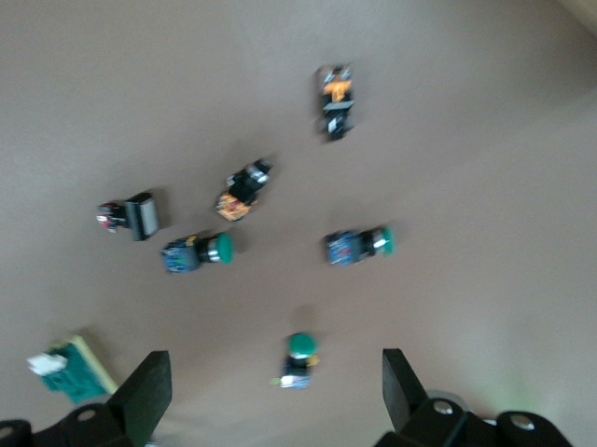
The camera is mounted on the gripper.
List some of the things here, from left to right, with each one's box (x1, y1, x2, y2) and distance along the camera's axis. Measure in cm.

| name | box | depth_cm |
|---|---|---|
| small toy figure | [96, 192, 160, 241] | 40.4 |
| small toy figure | [161, 233, 233, 274] | 42.8 |
| small toy figure | [216, 158, 272, 222] | 41.1 |
| small toy figure | [271, 332, 319, 389] | 50.6 |
| small toy figure | [318, 64, 354, 141] | 36.4 |
| small toy figure | [325, 226, 395, 265] | 43.8 |

